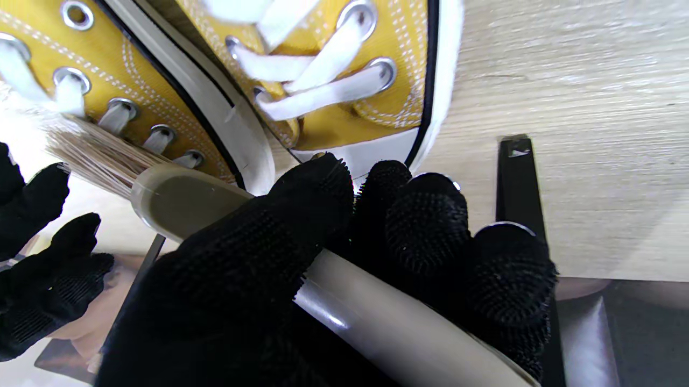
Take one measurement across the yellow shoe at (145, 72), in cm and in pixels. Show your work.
True size ≈ 4.8 cm
Edges: (119, 135), (162, 31)
Apparent size = √((162 − 119)² + (135 − 31)²) = 113 px
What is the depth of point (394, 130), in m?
0.11
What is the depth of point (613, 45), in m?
0.11
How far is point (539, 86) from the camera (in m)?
0.13
